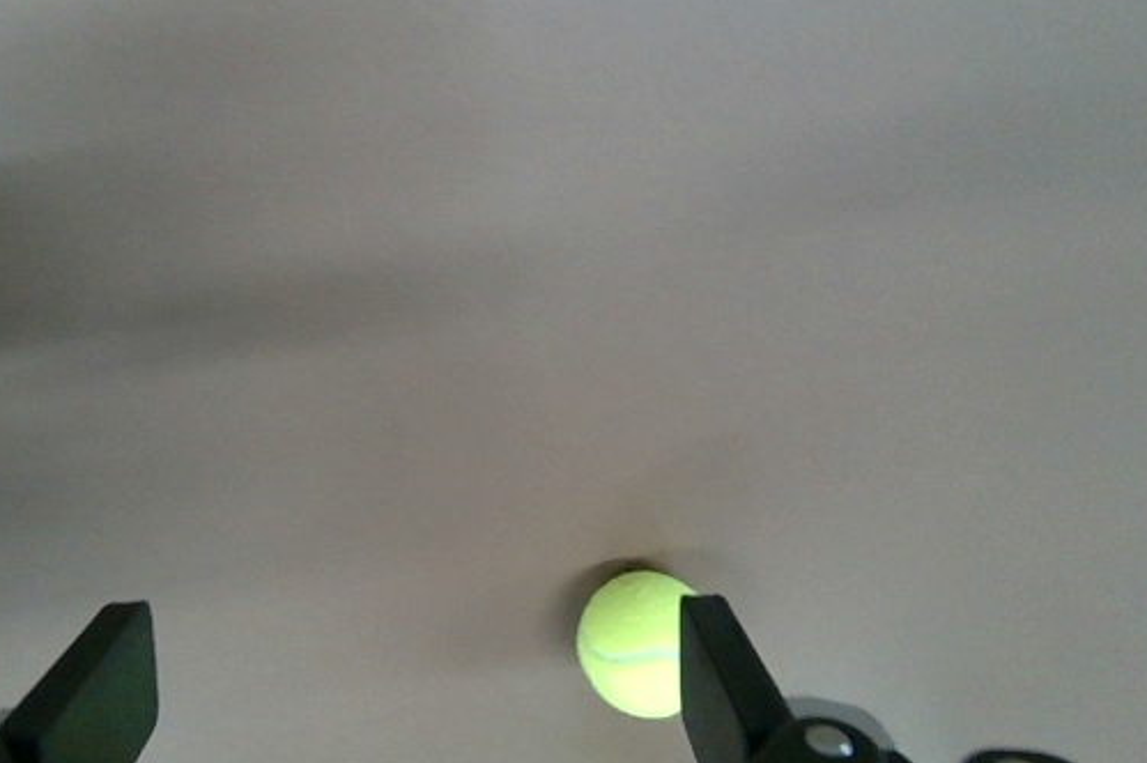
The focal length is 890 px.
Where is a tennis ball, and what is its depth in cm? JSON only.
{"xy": [633, 617], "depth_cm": 41.8}
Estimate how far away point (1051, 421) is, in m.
0.444
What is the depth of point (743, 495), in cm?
44.6
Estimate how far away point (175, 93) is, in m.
0.350
